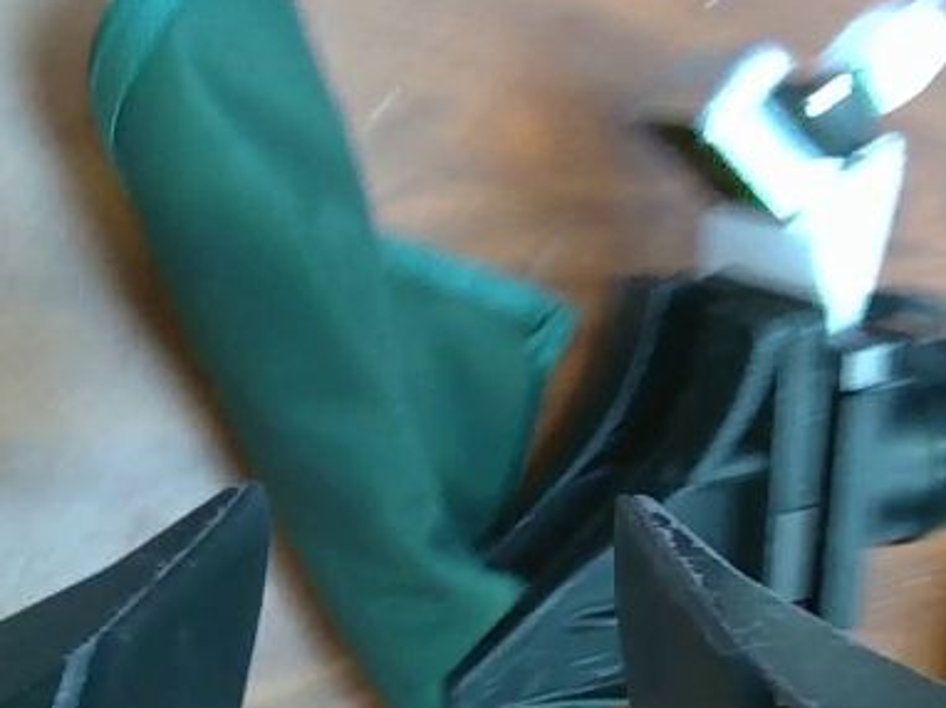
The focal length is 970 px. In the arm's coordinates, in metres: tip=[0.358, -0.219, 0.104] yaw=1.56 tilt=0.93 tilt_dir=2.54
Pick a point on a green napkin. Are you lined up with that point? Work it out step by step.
Green napkin: at (380, 367)
Going straight down, the gripper lands at: (230, 434)
Gap right in the picture ≈ 0.026 m
Gap up in the picture ≈ 0.015 m
Picture right, in the arm's axes = (cos(yaw), sin(yaw)) = (cos(1.56), sin(1.56)) = (0.011, 1.000)
Picture up, in the arm's axes = (-sin(yaw), cos(yaw)) = (-1.000, 0.011)
Move = gap right × picture right + gap up × picture up = 0.026 × (0.011, 1.000) + 0.015 × (-1.000, 0.011) = (-0.015, 0.026) m
Goal = tip + move = (0.358, -0.219) + (-0.015, 0.026) = (0.343, -0.193) m
Length of the move = √((-0.015)² + 0.026²) = 0.030 m
Lined up (within 0.02 m)? 0.030 ≥ 0.02, so no
